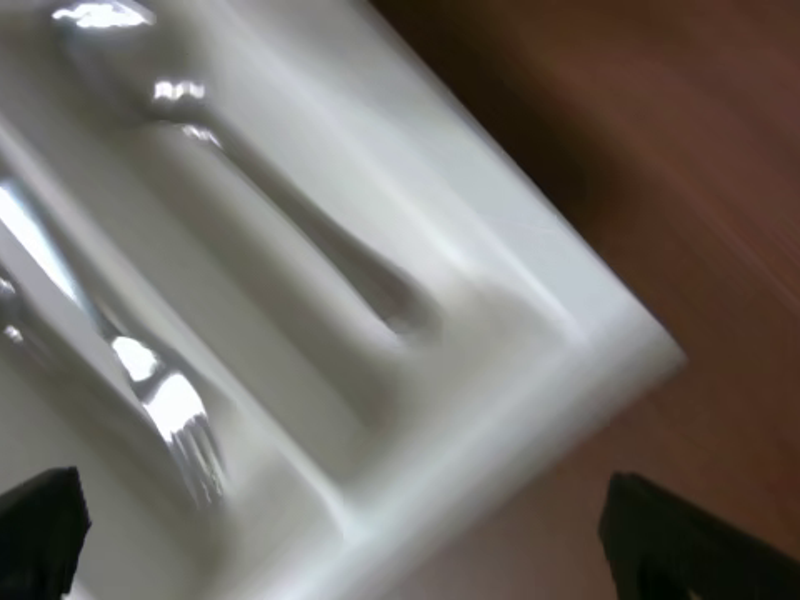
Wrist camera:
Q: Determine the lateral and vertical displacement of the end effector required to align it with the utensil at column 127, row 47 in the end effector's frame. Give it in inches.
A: 3.6 inches to the left and 2.9 inches up in the gripper frame.
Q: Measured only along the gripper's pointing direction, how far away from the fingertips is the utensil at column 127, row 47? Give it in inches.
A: Estimated 7.2 inches.
